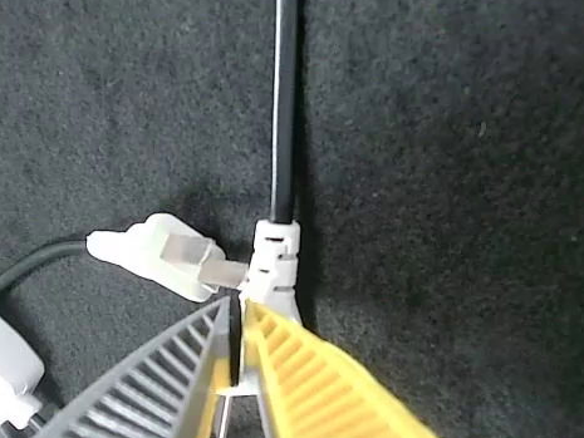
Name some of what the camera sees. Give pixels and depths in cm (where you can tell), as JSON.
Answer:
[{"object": "plug", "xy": [273, 264], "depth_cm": 13.3}, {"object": "glossy cord", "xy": [284, 70]}]

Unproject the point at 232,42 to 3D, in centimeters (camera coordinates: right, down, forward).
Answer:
(-1.3, -3.9, 12.7)

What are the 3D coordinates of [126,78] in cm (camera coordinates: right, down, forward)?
(-4.2, -3.5, 14.2)

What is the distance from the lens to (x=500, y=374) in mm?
123

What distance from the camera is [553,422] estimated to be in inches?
4.77

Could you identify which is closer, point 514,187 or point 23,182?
point 514,187

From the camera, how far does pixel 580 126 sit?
0.105 metres

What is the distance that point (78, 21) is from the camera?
0.143 metres

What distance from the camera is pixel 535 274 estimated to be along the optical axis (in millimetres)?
115

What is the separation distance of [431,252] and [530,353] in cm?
2.8

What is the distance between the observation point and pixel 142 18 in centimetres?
13.5

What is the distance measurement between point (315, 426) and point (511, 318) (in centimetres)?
4.9

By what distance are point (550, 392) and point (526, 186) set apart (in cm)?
4.3

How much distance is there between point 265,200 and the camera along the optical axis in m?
0.136

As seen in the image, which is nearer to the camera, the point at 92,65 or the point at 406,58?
the point at 406,58

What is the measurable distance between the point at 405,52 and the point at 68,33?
0.087 meters

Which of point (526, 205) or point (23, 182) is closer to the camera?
point (526, 205)

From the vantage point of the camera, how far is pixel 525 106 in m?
0.107
